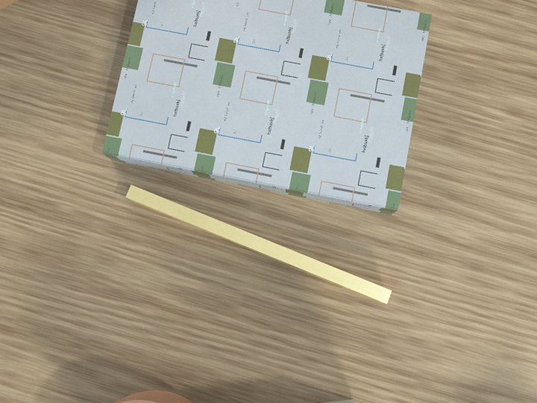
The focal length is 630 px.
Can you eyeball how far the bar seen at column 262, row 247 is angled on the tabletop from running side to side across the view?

22°

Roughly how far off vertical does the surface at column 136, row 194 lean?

90°

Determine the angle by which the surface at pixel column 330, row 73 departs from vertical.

90°

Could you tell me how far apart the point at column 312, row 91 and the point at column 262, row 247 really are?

100 mm

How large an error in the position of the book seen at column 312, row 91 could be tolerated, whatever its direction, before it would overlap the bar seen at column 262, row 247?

16 mm

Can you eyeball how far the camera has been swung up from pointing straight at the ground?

8°

